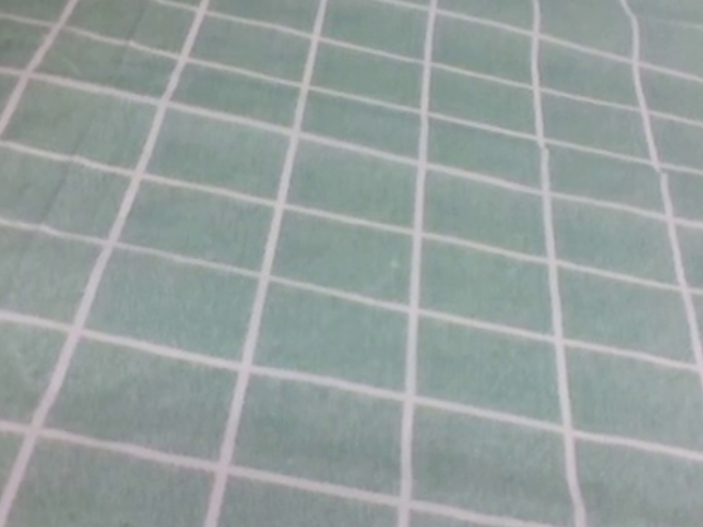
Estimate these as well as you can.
depth margin point <420, 76> over point <43, 169>: 8.6 cm
lens-to-point <285, 12> distance: 43.1 cm
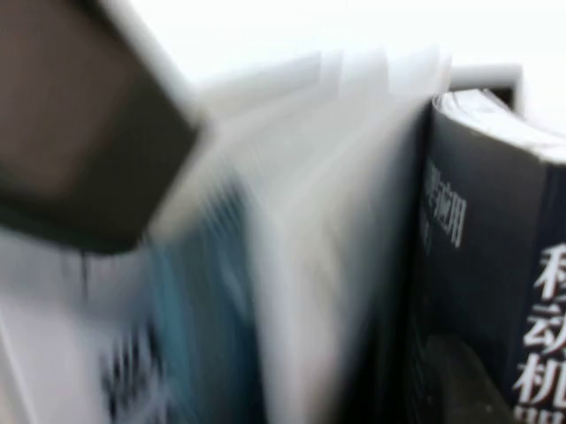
lens-to-point <452, 366> distance: 9.5 cm
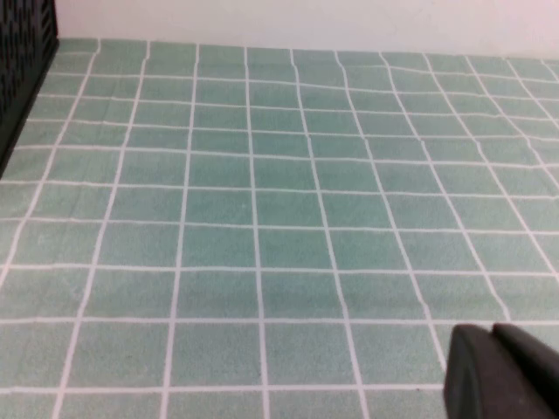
lens-to-point <367, 392> distance: 24.7 cm
